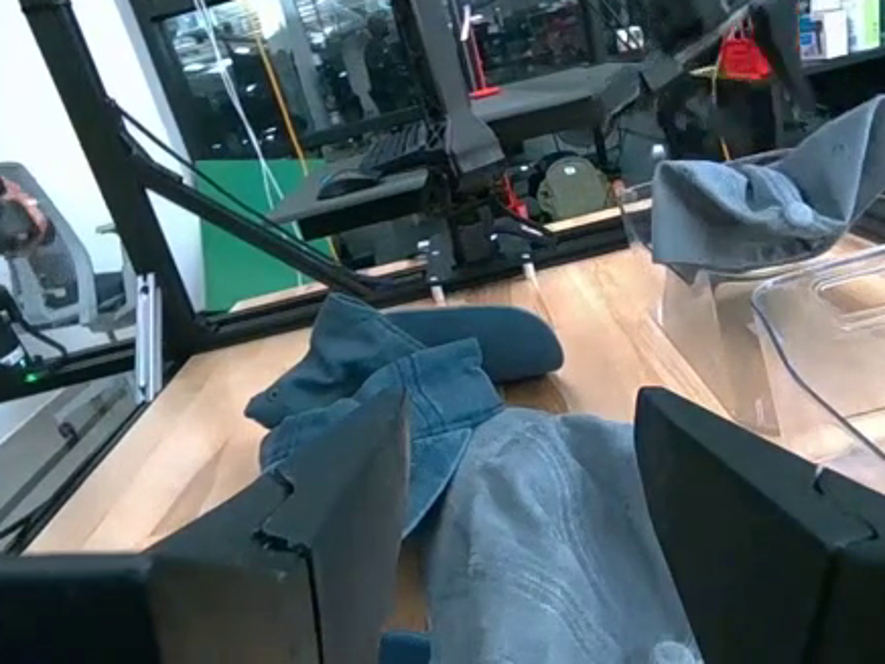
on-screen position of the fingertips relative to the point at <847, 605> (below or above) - Above
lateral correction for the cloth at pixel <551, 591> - Right
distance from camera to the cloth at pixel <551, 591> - 25.5 cm
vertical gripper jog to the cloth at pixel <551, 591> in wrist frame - 14.0 cm down
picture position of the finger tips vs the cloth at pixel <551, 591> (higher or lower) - Higher
